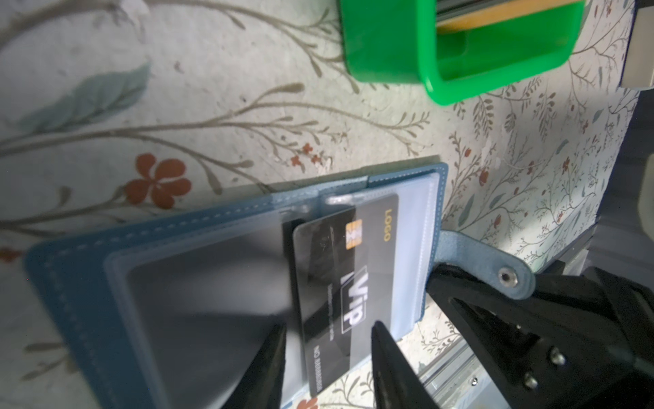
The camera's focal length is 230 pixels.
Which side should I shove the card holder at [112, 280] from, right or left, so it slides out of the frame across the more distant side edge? left
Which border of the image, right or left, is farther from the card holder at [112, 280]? right
